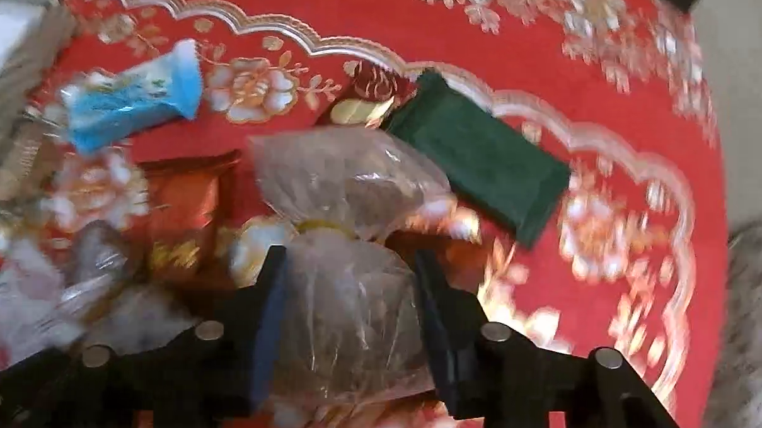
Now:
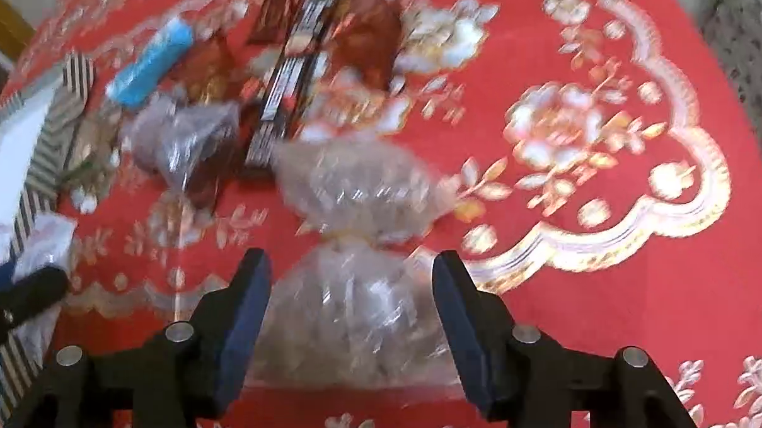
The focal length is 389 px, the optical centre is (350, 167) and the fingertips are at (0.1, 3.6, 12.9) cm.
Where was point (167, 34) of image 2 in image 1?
[169, 79]
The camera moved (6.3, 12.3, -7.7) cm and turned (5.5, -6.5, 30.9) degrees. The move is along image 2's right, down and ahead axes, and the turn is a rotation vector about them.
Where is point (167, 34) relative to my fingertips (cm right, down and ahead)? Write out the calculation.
In image 1: (169, 79)
Lens distortion: too large to triangulate
Depth: about 26.1 cm
Right of the camera: about -14.0 cm
Down from the camera: about -10.2 cm
Offset = (right, down, depth) - fingertips = (-14.0, -10.2, 26.1) - (0.1, 3.6, 12.9) = (-14.1, -13.8, 13.2) cm
Between the fingers? no
